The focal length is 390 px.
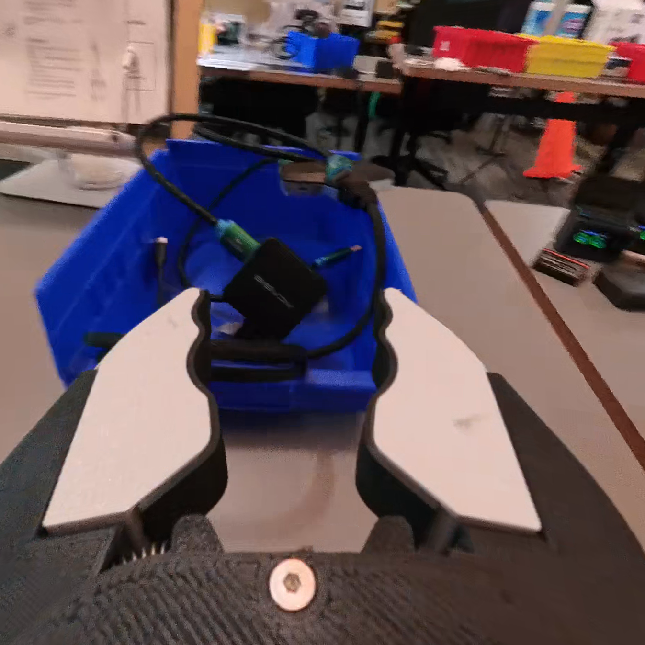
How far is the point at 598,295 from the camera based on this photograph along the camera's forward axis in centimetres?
46.5

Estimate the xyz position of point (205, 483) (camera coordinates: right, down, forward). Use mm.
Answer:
(-22, 30, 71)

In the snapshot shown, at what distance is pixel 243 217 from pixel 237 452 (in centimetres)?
29.6

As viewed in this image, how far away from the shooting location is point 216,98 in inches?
63.44

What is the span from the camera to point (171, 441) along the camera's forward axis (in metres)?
0.072

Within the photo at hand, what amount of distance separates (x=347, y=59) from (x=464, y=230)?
1.449 meters

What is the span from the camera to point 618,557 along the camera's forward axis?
0.201ft

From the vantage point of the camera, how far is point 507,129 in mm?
4014

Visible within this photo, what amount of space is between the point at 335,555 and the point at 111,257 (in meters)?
0.280

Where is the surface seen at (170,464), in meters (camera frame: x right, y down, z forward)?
(-0.028, 0.025, 0.068)

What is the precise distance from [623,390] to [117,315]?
0.420 meters

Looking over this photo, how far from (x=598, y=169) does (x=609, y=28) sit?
59.6 centimetres

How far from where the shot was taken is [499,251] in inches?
20.06

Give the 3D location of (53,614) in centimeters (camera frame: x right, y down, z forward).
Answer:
(-3.3, 3.6, 4.5)

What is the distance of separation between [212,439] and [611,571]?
0.065 m

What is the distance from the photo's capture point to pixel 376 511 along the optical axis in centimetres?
7.9

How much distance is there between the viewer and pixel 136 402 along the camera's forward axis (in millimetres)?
79

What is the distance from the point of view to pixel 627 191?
0.522 meters
